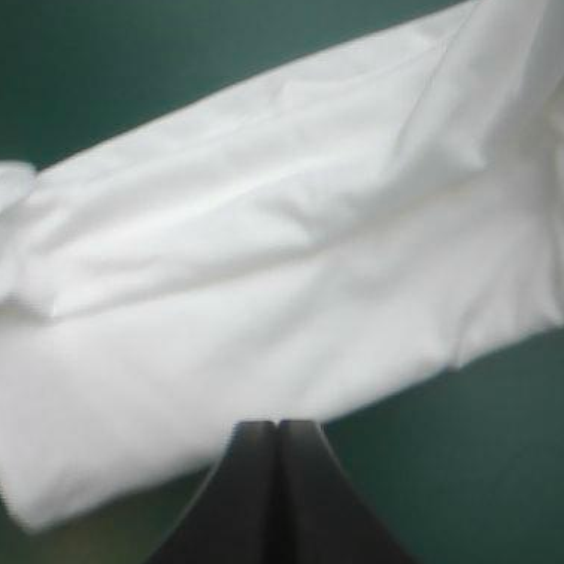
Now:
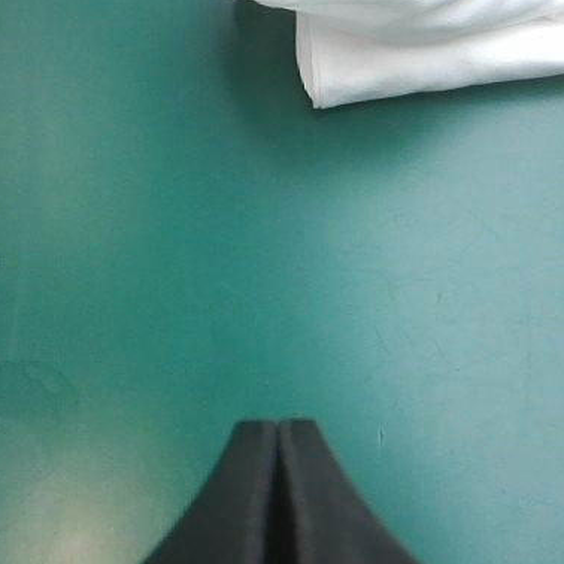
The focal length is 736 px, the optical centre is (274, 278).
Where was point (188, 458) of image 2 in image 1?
out of view
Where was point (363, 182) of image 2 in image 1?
out of view
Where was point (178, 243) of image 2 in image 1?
out of view
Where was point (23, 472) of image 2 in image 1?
out of view
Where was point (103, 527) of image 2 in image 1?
out of view
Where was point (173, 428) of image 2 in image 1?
out of view
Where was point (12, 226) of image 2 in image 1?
out of view
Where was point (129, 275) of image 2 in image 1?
out of view
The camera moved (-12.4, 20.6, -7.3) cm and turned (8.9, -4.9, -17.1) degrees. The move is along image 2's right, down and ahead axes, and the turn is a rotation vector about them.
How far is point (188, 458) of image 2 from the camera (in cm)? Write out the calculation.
Same point in image 1: out of view, so can't triangulate
Estimated depth ≈ 34.2 cm
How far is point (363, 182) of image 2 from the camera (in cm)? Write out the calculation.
Same point in image 1: out of view, so can't triangulate
Estimated depth ≈ 36.3 cm
